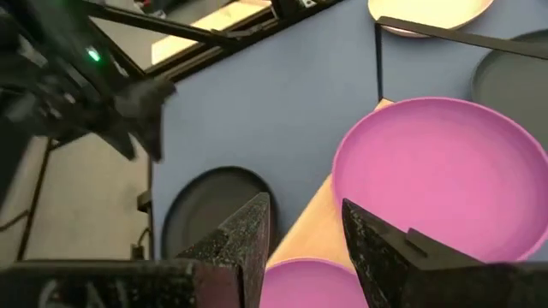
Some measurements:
(1) By how much should the gripper move forward to bring its tips level with the purple plate located at (x=306, y=282)?
A: 13 cm
B: 127 cm
C: 27 cm
D: 59 cm
Solution: A: 13 cm
(2) how much further forward from the fingertips to the pink plate located at (x=440, y=165)
A: 18 cm
B: 9 cm
Solution: A: 18 cm
(3) For a straight-on approach to the purple plate located at (x=306, y=282), what lateral and vertical repositioning does the gripper need first?
A: 2 cm to the left; 17 cm up
B: 2 cm to the right; 17 cm up
C: 2 cm to the left; 17 cm down
D: 2 cm to the right; 17 cm down
Solution: D: 2 cm to the right; 17 cm down
(4) how far in front of the tool tip is the black plate located at (x=223, y=187), along the approach
A: 30 cm
B: 20 cm
C: 46 cm
D: 71 cm
Solution: A: 30 cm
